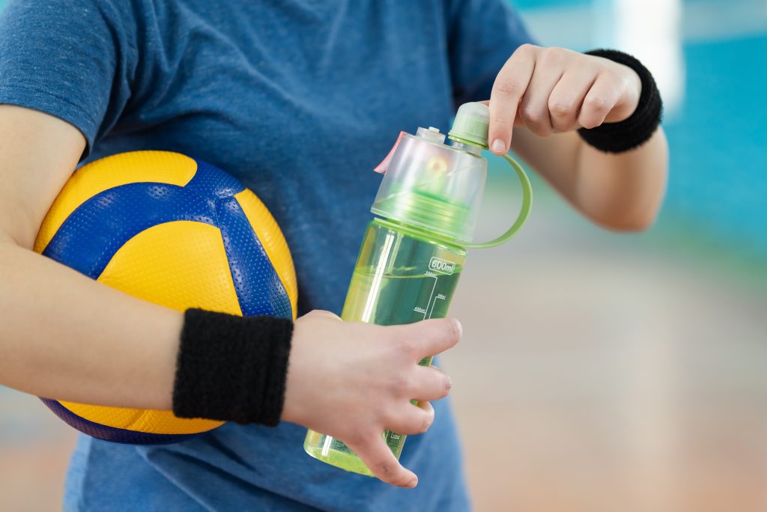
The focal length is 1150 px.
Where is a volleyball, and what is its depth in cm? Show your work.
Position in the image: (165, 259)
Edges: (150, 443), (174, 153)
Size in pixels = √((174 - 150)² + (443 - 153)²) = 291 px
Actual size ≈ 20.0 cm
Depth = focal length · actual size / size in pixels = 1150 · 20.0 / 291 = 79.0 cm
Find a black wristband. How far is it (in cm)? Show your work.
Position in the image: (231, 367)
Edges: (173, 385), (288, 352)
Size in pixels = √((288 - 173)² + (385 - 352)²) = 120 px
Actual size ≈ 7.2 cm
Depth = focal length · actual size / size in pixels = 1150 · 7.2 / 120 = 69.0 cm
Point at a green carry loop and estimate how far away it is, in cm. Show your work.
Position in the image: (521, 209)
Edges: (494, 246), (526, 172)
Size in pixels = √((526 - 494)² + (246 - 172)²) = 81 px
Actual size ≈ 5.4 cm
Depth = focal length · actual size / size in pixels = 1150 · 5.4 / 81 = 76.7 cm
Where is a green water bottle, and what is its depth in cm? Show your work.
Position in the image: (417, 241)
Edges: (331, 461), (473, 102)
Size in pixels = √((473 - 331)² + (461 - 102)²) = 386 px
Actual size ≈ 26.2 cm
Depth = focal length · actual size / size in pixels = 1150 · 26.2 / 386 = 78.1 cm
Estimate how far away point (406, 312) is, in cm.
78.2
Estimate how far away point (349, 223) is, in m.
0.92
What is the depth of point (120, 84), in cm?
79.7
